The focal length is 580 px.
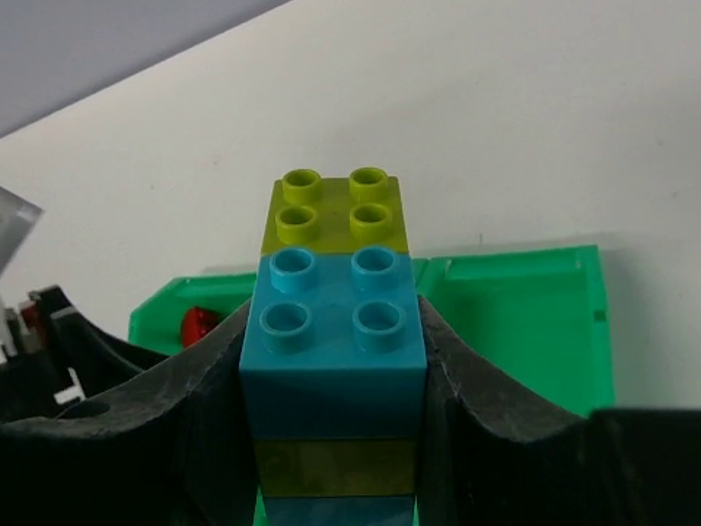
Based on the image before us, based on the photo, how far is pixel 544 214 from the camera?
0.435 metres

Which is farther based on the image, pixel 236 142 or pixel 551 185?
pixel 236 142

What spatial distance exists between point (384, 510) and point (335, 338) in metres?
0.043

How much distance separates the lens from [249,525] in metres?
0.113

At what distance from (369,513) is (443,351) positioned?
0.043 m

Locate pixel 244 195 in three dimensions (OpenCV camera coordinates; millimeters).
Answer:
(-102, -65, 550)

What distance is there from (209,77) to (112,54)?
4.64 inches

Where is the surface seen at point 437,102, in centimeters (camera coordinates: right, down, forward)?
(7.6, -13.9, 48.7)

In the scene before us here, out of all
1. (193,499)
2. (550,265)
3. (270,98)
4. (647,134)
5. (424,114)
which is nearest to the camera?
(193,499)

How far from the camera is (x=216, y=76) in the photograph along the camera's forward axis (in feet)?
1.944

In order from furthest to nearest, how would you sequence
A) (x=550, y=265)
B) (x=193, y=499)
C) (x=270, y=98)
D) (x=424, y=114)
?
(x=270, y=98) > (x=424, y=114) > (x=550, y=265) > (x=193, y=499)

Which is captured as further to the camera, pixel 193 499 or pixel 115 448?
pixel 193 499

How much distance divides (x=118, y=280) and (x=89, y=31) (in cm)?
25.9

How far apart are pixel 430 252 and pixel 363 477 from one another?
362mm

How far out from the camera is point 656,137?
41.2 centimetres

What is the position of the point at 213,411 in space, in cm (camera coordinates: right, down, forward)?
(-2.0, 2.2, 8.6)

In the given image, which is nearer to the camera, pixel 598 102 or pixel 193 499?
pixel 193 499

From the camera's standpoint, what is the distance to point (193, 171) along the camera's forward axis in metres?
0.581

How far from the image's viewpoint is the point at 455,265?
1.380 feet

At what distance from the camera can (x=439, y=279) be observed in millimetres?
409

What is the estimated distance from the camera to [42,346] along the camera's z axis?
275 millimetres

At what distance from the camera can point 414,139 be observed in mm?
489

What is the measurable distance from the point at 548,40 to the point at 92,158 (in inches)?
19.52
